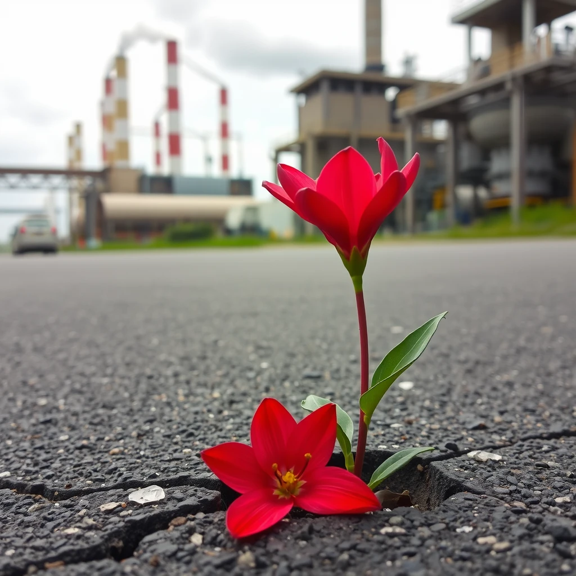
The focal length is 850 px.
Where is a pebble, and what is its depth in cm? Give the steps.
Position in the image: (147, 495)
Endpoints: (127, 498), (164, 493)
Size in the image = √((164 - 127)² + (498 - 493)²) = 37 px
Actual size ≈ 1.4 cm
Depth = focal length × actual size / size in the image = 850 × 1.4 / 37 = 32.2 cm
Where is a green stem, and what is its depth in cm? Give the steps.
Position in the image: (363, 377)
Endpoints: (361, 278), (361, 475)
Size in the image = 475 - 278 = 197 px
Actual size ≈ 6.9 cm
Depth = focal length × actual size / size in the image = 850 × 6.9 / 197 = 29.8 cm
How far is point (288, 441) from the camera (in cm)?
29.2
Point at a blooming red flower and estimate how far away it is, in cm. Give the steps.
Position in the image: (286, 471)
Endpoints: (208, 467), (365, 484)
Size in the image = √((365 - 208)² + (484 - 467)²) = 158 px
Actual size ≈ 5.4 cm
Depth = focal length × actual size / size in the image = 850 × 5.4 / 158 = 29.1 cm
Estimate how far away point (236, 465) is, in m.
0.288
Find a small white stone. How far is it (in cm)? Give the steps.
Position in the image: (484, 455)
Endpoints: (467, 454), (502, 458)
Size in the image = √((502 - 467)² + (458 - 454)²) = 35 px
Actual size ≈ 1.5 cm
Depth = focal length × actual size / size in the image = 850 × 1.5 / 35 = 36.4 cm
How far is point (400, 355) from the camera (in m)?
0.297
